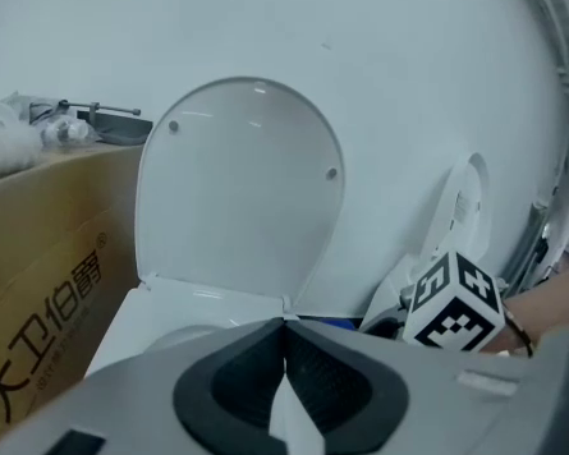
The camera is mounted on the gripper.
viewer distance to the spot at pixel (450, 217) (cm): 54
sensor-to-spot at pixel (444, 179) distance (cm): 68
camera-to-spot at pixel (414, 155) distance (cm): 61
